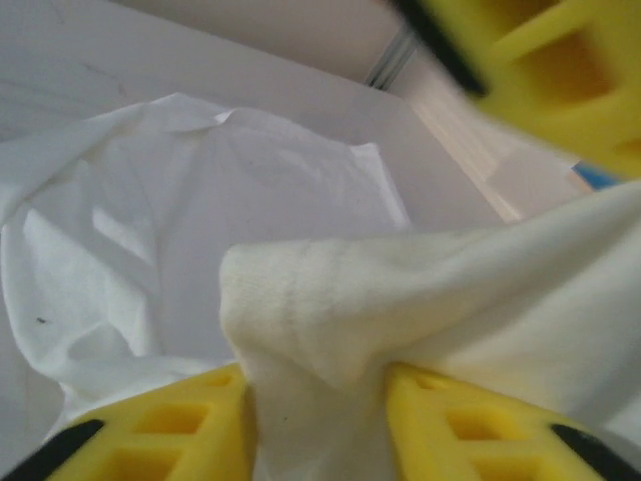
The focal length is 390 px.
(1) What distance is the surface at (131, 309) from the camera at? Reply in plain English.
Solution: From where the picture was taken, the surface at (131, 309) is about 9.3 in away.
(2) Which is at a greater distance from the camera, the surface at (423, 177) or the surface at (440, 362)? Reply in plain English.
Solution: Of the surface at (423, 177) and the surface at (440, 362), the one farther from the camera is the surface at (423, 177).
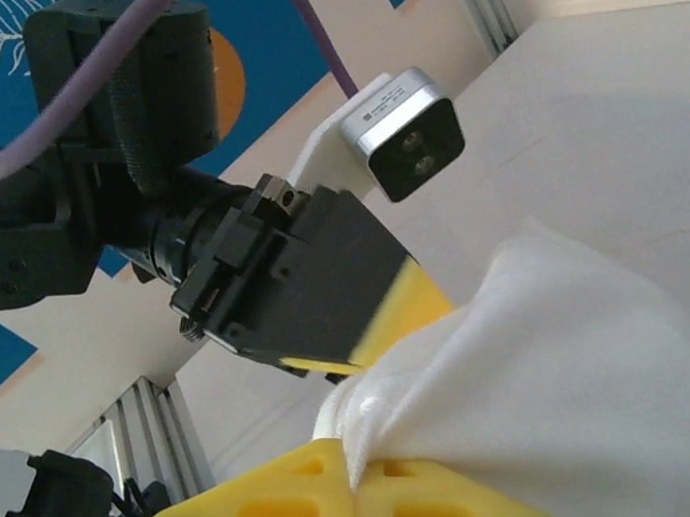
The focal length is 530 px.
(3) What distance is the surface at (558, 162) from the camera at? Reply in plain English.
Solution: From where the picture was taken, the surface at (558, 162) is about 20.2 in away.
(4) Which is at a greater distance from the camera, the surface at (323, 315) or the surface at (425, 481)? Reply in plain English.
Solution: Of the surface at (323, 315) and the surface at (425, 481), the one farther from the camera is the surface at (323, 315).
